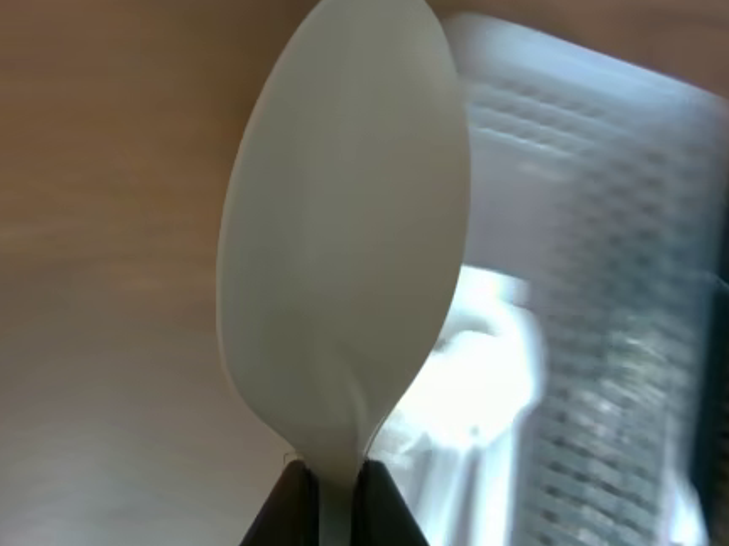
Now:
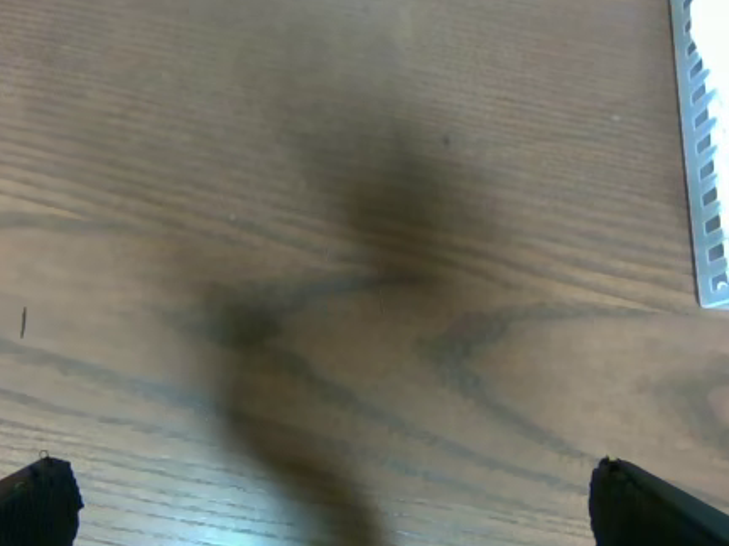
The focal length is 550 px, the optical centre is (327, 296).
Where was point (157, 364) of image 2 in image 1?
out of view
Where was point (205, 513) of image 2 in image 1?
out of view
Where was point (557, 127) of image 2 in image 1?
[246, 496]
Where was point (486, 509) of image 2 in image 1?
out of view
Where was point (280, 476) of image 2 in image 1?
out of view
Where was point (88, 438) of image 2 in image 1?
out of view
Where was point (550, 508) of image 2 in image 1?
out of view
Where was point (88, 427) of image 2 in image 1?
out of view
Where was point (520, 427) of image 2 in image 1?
out of view
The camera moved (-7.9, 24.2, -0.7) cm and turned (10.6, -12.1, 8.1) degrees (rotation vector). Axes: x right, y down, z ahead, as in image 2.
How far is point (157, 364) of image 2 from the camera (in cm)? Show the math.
Match in image 1: out of view, so can't triangulate
Depth by eye ≈ 23.9 cm
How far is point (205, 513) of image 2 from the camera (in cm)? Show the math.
Match in image 1: out of view, so can't triangulate
Depth by eye ≈ 22.5 cm
